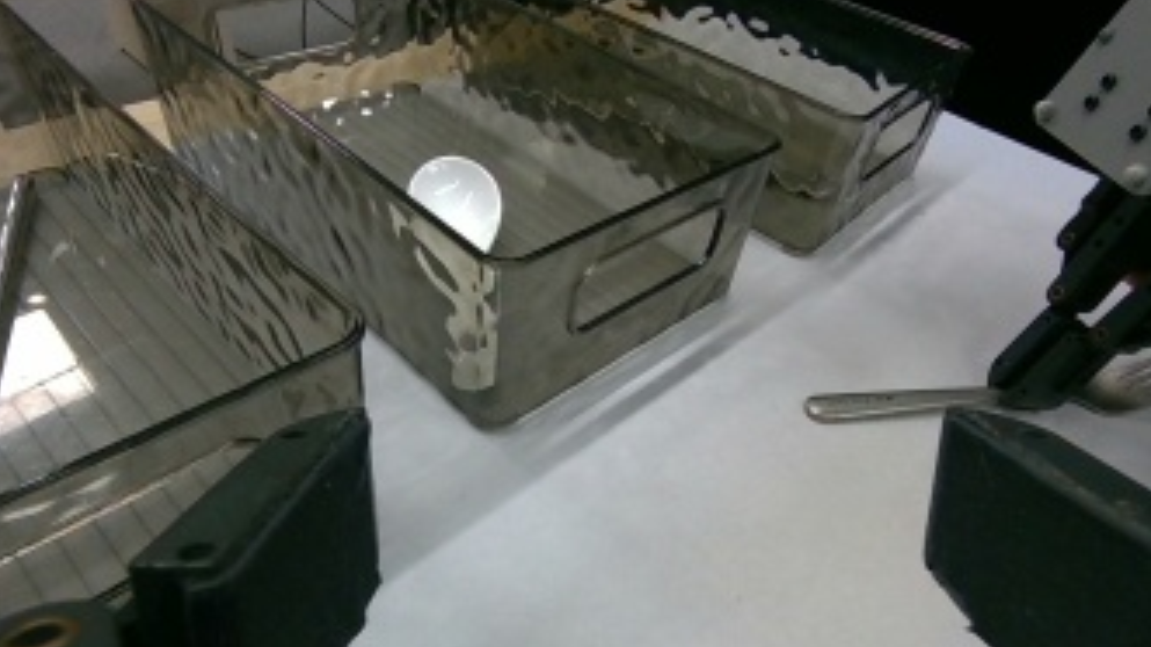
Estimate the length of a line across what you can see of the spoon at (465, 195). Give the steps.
True span ≈ 4.5 cm
Edges: (425, 165), (499, 222)
Span in the image = √((499 − 425)² + (222 − 165)²) = 93 px
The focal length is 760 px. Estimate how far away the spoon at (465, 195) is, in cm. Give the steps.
Depth = focal length × true span ÷ span in the image = 760 × 4.5 ÷ 93 = 36.8 cm
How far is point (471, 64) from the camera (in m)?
0.421
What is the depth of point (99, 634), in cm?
6.1
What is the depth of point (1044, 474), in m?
0.076
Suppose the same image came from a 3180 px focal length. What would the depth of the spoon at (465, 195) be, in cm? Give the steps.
Depth = focal length × true span ÷ span in the image = 3180 × 4.5 ÷ 93 = 153.9 cm
